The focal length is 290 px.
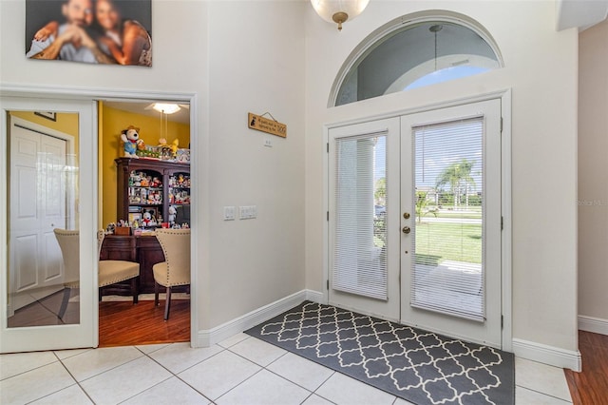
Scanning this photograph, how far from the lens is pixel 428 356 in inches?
91.4

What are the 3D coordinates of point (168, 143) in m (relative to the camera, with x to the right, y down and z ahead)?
(-2.56, -1.12, 5.42)

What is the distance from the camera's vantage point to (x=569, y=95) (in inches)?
84.3

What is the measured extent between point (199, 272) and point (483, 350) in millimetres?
2498

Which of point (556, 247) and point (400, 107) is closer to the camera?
point (556, 247)

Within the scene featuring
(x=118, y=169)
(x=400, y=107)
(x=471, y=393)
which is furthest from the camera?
(x=118, y=169)

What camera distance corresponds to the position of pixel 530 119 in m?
2.29

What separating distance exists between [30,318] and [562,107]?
15.1 feet

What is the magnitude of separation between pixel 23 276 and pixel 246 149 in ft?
7.22

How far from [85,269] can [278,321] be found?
1837mm

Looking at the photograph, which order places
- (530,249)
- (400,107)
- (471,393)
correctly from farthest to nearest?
(400,107) → (530,249) → (471,393)

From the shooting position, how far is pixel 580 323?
111 inches

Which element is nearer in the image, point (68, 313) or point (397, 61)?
point (68, 313)

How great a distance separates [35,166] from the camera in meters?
2.46

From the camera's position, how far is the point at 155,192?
491 cm

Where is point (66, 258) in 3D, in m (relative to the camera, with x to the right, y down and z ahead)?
(-2.07, 0.48, 2.50)

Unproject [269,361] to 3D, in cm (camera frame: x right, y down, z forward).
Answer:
(-27, 126, 227)

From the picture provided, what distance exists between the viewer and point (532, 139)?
7.47ft

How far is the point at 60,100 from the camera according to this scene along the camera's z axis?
2.41 m

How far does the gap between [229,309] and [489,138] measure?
2771mm

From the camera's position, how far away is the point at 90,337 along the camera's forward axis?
2479 mm

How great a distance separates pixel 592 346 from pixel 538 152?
1778mm
